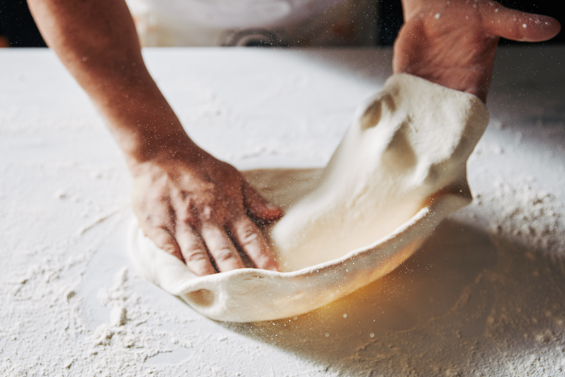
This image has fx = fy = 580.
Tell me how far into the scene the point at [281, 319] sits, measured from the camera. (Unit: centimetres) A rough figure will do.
It's roughly 59 centimetres from the lens.

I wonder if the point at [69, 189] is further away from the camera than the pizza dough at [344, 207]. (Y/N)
Y

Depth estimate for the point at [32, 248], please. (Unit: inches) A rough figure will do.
The camera is 27 inches from the point at [32, 248].

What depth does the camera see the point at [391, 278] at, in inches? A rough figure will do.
That's 25 inches.

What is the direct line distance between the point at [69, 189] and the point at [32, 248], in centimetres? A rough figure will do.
Just about 12 centimetres.

